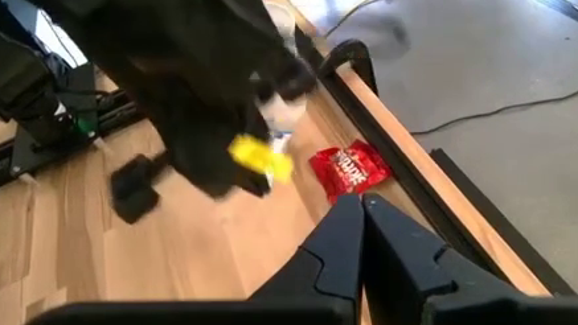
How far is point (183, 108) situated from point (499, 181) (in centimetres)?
131.4

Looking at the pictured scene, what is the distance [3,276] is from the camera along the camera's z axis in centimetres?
52.1

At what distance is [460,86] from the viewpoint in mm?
1662

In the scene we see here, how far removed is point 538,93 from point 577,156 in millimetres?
316

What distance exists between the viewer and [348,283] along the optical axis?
63 mm

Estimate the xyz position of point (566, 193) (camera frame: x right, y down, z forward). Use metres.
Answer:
(0.860, 0.097, 1.262)

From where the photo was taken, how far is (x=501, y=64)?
1.670 metres

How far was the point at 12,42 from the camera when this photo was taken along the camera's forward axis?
1.696 feet

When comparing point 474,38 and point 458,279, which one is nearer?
point 458,279

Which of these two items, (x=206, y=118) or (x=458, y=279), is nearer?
(x=458, y=279)

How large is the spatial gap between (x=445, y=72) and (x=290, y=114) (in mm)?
1421

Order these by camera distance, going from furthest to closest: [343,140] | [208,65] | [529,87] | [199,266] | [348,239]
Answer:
[529,87] → [343,140] → [199,266] → [208,65] → [348,239]

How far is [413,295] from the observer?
0.209ft

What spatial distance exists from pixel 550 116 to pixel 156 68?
5.190 ft

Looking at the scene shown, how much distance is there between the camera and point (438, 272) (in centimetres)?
6.5

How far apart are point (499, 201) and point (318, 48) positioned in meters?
0.999

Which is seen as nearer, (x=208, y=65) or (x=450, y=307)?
(x=450, y=307)

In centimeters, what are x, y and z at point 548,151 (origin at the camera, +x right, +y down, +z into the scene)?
(87.1, -3.7, 136.8)

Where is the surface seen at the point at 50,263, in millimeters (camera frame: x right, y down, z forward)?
(-268, 113, 513)

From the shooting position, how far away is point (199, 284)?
1.433 feet

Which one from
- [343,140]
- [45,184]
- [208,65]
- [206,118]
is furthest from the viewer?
[45,184]

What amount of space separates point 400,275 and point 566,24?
6.880 ft

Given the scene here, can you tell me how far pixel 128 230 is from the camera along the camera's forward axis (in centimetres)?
51.0
